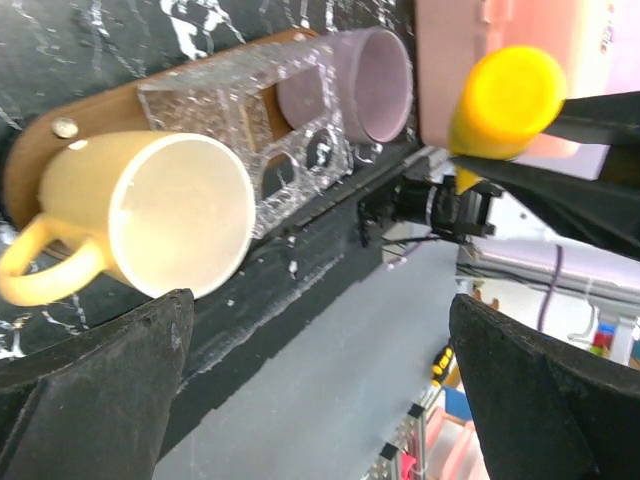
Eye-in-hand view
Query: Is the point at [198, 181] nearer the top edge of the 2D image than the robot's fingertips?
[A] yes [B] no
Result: A
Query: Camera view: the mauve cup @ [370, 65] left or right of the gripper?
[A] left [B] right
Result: B
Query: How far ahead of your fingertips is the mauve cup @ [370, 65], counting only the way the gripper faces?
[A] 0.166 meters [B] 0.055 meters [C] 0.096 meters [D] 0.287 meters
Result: D
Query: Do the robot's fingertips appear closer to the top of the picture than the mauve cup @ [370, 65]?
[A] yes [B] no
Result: B
